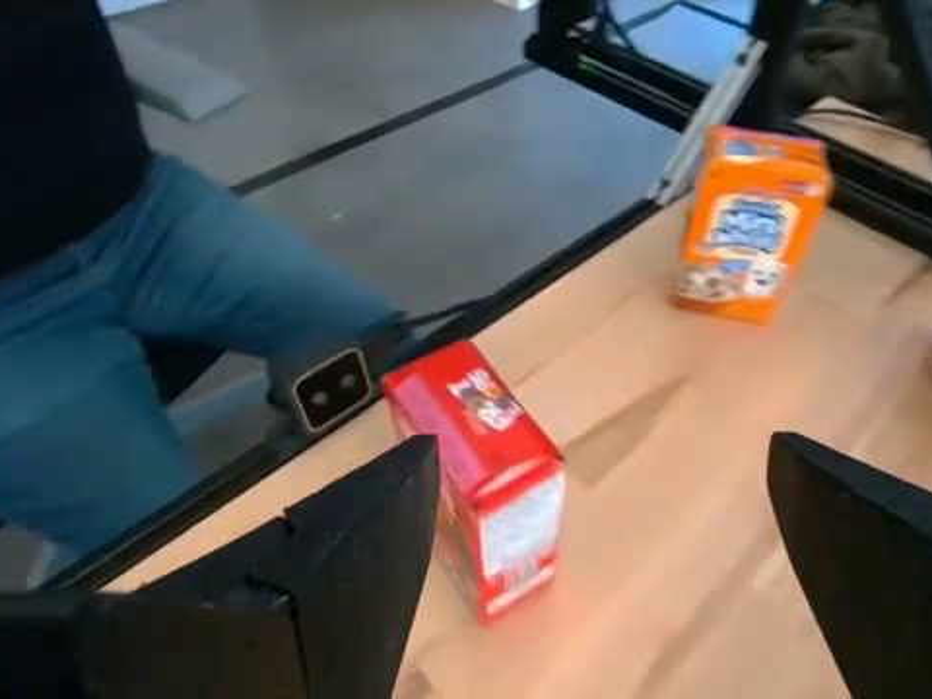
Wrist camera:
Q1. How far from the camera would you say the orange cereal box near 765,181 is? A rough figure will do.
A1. Roughly 37 cm.

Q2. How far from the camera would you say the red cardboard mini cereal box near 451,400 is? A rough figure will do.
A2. Roughly 24 cm.

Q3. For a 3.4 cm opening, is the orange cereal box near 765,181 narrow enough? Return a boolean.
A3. False

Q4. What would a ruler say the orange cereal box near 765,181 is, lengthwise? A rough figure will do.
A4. Approximately 13 cm.

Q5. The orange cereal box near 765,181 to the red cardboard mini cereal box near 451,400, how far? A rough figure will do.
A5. Roughly 24 cm in a straight line.

